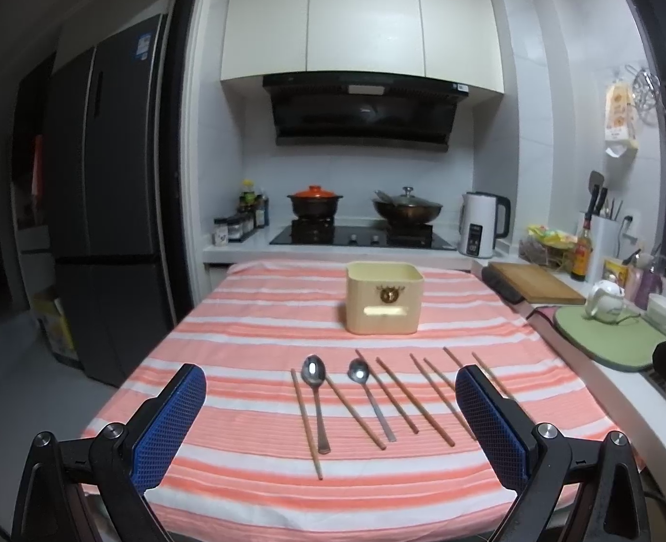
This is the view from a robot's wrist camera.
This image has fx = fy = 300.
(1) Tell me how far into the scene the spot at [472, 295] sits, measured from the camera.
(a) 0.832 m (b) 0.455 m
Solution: a
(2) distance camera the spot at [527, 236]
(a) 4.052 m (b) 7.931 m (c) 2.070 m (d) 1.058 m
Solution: d
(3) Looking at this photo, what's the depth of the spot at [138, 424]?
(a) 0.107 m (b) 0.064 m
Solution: b
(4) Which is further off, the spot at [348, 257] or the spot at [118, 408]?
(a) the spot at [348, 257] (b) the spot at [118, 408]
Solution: a
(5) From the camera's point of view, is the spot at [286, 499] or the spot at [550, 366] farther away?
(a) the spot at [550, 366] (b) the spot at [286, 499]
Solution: a
